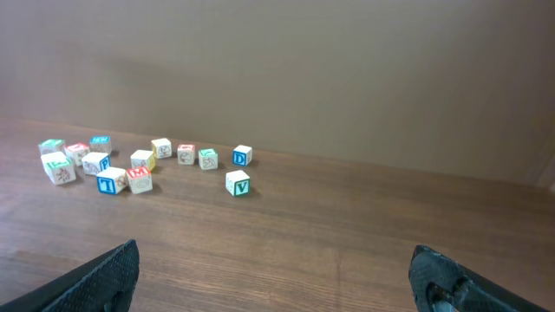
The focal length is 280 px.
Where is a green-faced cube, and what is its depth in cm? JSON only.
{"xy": [53, 146], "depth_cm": 50.0}
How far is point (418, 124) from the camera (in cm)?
56.3
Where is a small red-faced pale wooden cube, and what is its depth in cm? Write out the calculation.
Location: (140, 178)
Opposite edges: (137, 167), (142, 191)
Apparent size = sqrt((142 - 137)^2 + (191 - 167)^2) = 25 px
Actual size: about 4.0 cm
Depth = focal length * actual size / apparent size = 280 * 4.0 / 25 = 44.8 cm
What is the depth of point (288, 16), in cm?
51.4
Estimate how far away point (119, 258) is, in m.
0.084
